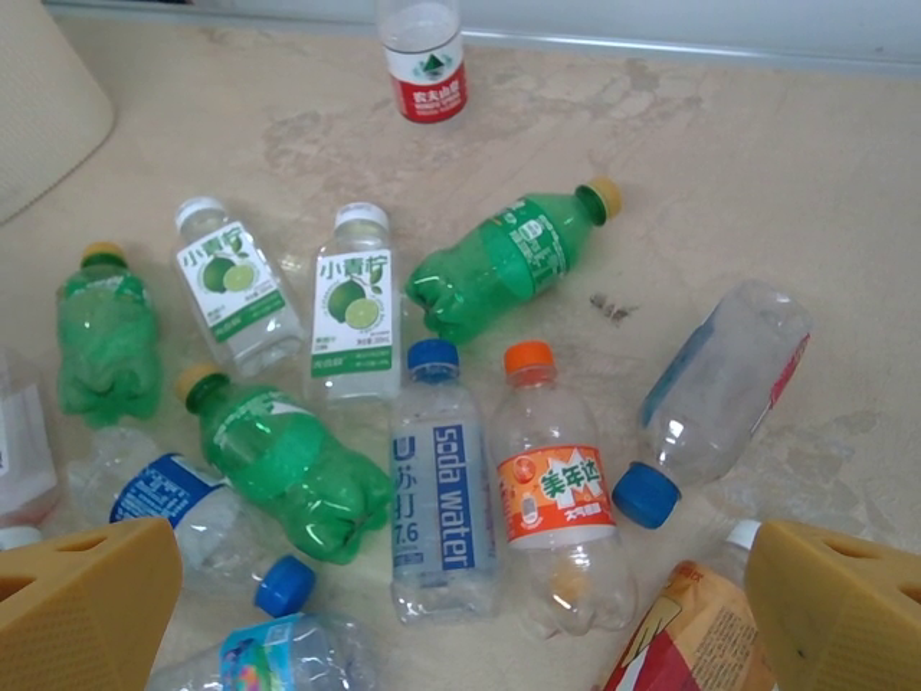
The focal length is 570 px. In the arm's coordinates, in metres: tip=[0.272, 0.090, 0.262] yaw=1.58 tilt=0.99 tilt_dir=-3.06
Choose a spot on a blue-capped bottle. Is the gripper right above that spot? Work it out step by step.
Blue-capped bottle: pixel (446, 575)
Going straight down, the gripper lands at: (510, 629)
Error right in the picture ~ -0.028 m
Error up in the picture ~ 0.021 m
Picture right, in the arm's axes = (cos(yaw), sin(yaw)) = (cos(1.58), sin(1.58)) = (-0.009, 1.000)
Picture up, in the arm's axes = (-sin(yaw), cos(yaw)) = (-1.000, -0.009)
Move = error right * picture right + error up * picture up = -0.028 * (-0.009, 1.000) + 0.021 * (-1.000, -0.009) = (-0.021, -0.028) m
Goal = tip + move = (0.272, 0.090) + (-0.021, -0.028) = (0.251, 0.062) m
Distance to move = sqrt((-0.021)**2 + (-0.028)**2) = 0.035 m
Lined up (within 0.02 m)? 0.035 >= 0.02, so no
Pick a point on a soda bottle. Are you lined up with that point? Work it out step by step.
Soda bottle: pixel (520, 251)
Going straight down, the gripper lands at: (510, 629)
Error right in the picture ~ 0.016 m
Error up in the picture ~ 0.211 m
Picture right, in the arm's axes = (cos(yaw), sin(yaw)) = (cos(1.58), sin(1.58)) = (-0.009, 1.000)
Picture up, in the arm's axes = (-sin(yaw), cos(yaw)) = (-1.000, -0.009)
Move = error right * picture right + error up * picture up = 0.016 * (-0.009, 1.000) + 0.211 * (-1.000, -0.009) = (-0.211, 0.014) m
Goal = tip + move = (0.272, 0.090) + (-0.211, 0.014) = (0.061, 0.104) m
Distance to move = sqrt((-0.211)**2 + 0.014**2) = 0.211 m
Lined up (within 0.02 m)? 0.211 >= 0.02, so no
